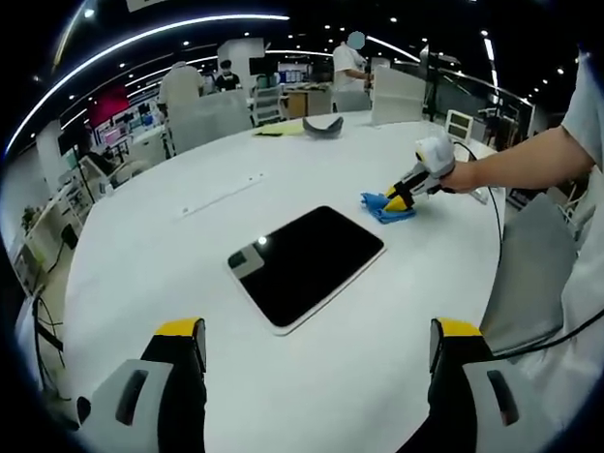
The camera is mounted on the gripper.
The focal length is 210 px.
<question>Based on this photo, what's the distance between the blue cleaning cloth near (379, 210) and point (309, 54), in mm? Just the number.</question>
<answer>6449</answer>
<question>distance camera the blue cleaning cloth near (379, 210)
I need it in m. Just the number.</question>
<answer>0.397</answer>
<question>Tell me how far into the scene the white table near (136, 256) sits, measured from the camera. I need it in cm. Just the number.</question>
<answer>34.4</answer>
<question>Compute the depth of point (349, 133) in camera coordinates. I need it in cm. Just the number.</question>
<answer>86.8</answer>
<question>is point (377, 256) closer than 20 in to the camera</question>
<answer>Yep.</answer>
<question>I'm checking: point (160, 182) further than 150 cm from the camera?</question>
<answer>Nope.</answer>
